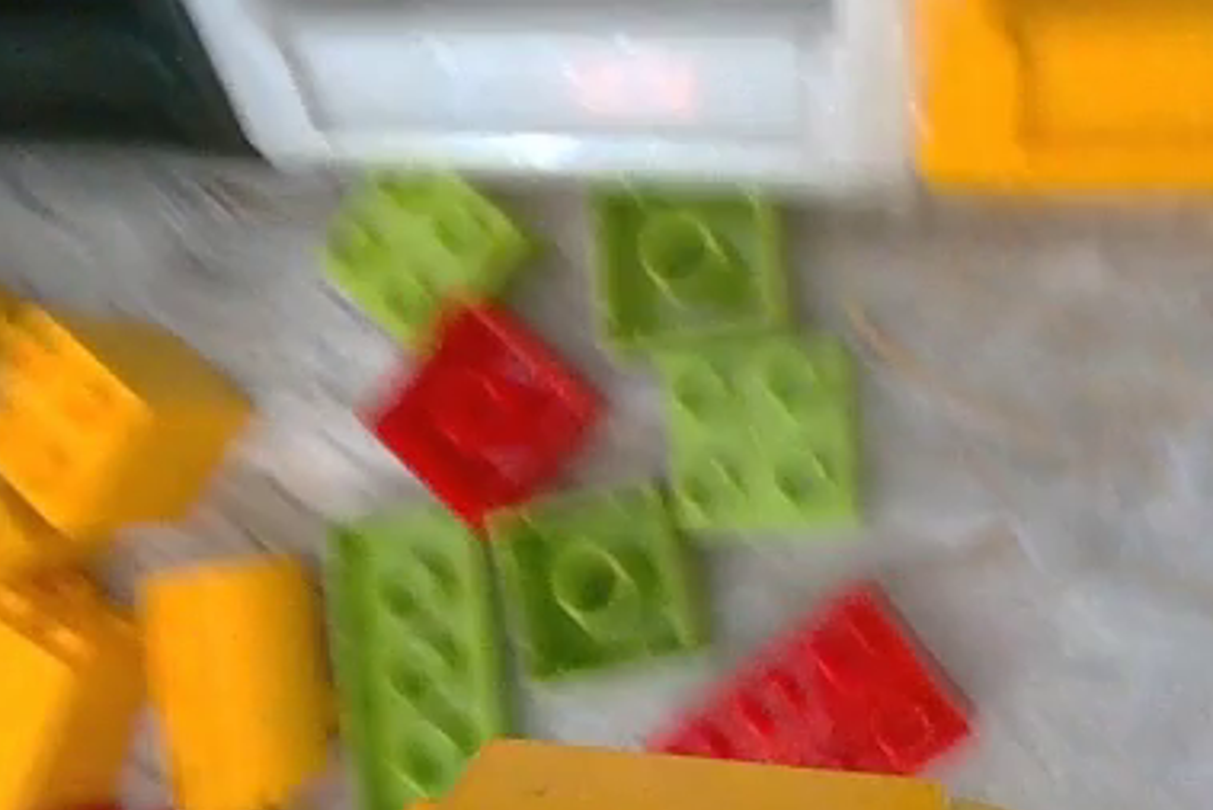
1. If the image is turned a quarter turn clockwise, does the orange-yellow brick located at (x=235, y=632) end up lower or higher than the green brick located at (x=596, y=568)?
Higher
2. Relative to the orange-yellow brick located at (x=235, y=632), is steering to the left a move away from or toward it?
Toward
